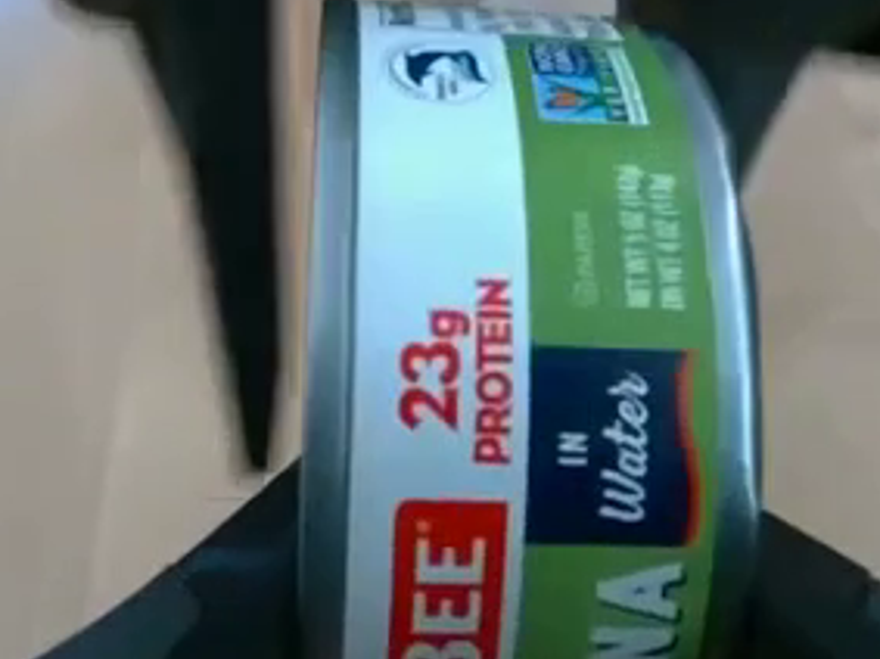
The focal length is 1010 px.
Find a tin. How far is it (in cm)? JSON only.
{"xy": [530, 480], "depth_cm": 7.2}
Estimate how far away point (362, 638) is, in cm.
7.3
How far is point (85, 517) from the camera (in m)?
0.212
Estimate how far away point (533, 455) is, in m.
0.072
